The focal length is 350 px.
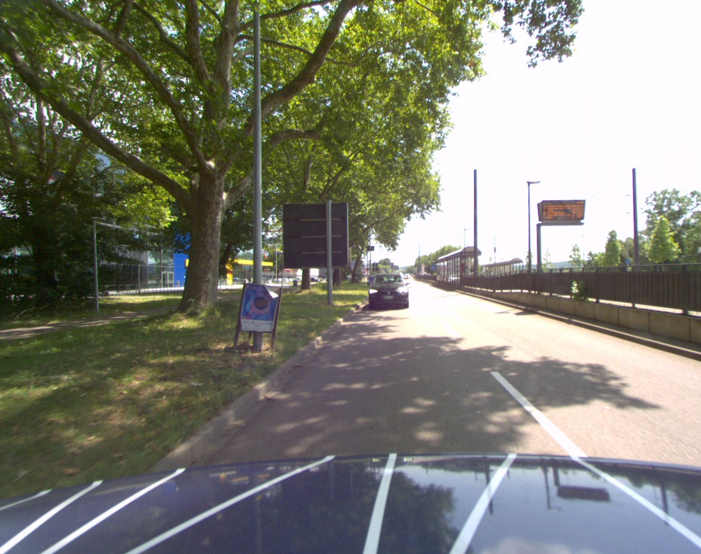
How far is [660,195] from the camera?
5797 cm

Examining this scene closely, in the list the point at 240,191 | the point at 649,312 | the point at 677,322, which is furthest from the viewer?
the point at 240,191

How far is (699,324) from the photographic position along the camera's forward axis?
5.62 meters

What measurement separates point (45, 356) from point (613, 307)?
12.4m

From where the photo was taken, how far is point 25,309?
18.9 meters

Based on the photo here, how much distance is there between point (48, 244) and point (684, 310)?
24.6 meters

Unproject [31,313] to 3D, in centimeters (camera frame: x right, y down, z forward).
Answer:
(-1378, 161, 1753)

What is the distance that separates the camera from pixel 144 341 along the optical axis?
8393 millimetres

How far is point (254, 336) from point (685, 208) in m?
74.1

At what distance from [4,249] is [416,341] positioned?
2133cm

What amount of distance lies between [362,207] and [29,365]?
29269mm

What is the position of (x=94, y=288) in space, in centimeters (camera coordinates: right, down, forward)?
(-1353, 60, 2107)

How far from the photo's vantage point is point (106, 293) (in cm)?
2199

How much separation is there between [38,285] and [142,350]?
1752cm

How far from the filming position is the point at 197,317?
10.3 meters

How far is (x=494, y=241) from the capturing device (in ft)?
60.0

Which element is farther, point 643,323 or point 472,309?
point 472,309

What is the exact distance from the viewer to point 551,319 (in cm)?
1017

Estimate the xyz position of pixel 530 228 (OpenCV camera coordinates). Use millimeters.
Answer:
(7518, -2001, 13745)

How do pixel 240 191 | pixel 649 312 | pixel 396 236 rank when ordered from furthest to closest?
pixel 396 236
pixel 240 191
pixel 649 312

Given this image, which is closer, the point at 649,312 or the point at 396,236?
the point at 649,312

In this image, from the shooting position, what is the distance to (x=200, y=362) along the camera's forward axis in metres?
6.39

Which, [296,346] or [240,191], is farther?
[240,191]
